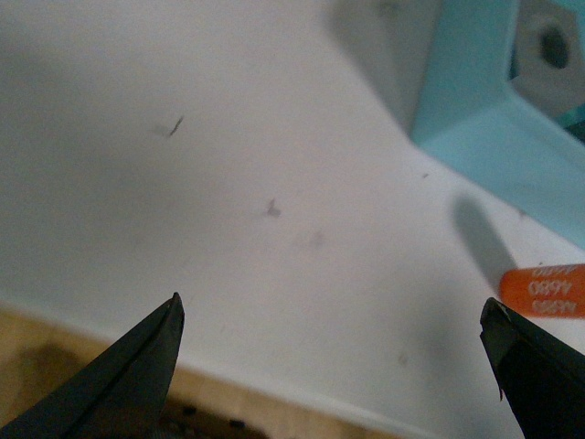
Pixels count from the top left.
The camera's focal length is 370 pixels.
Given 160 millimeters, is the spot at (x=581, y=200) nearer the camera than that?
no
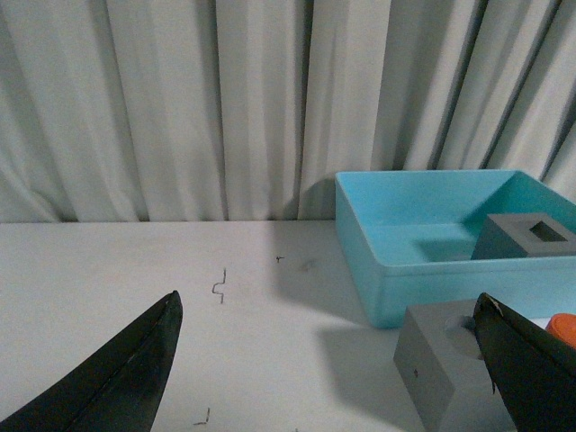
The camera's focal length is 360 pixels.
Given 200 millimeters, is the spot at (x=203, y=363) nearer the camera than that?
no
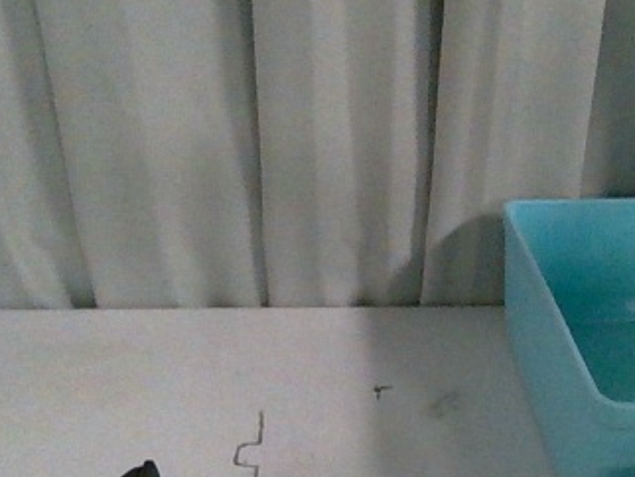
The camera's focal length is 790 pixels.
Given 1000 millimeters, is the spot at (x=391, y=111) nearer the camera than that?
yes
